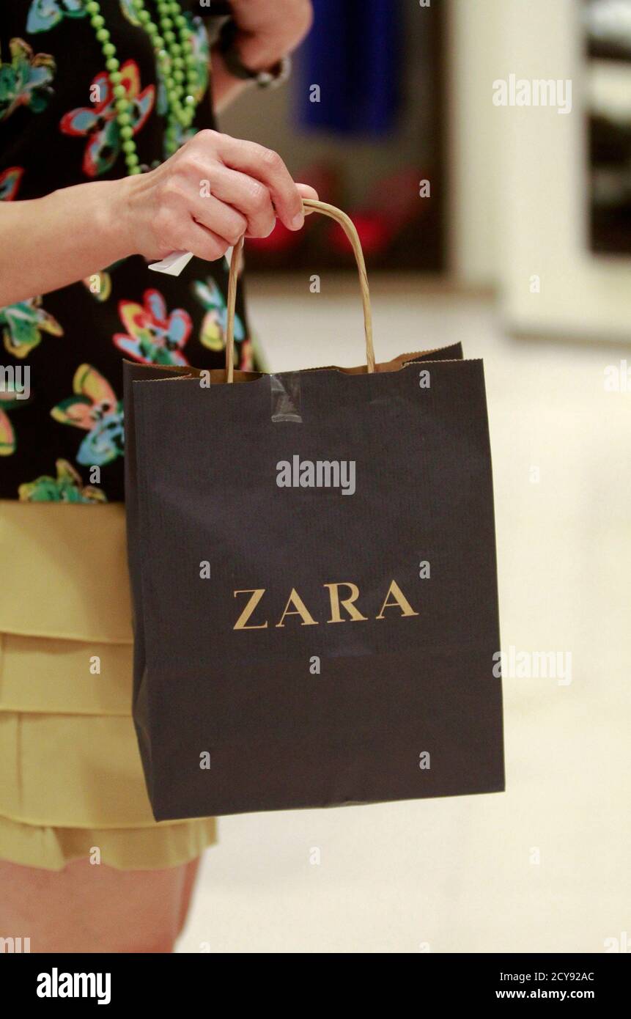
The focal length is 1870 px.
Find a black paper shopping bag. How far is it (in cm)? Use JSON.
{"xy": [314, 584], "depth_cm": 110.1}
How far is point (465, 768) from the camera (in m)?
1.151
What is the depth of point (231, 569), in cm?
109.2
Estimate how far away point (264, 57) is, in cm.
134.3
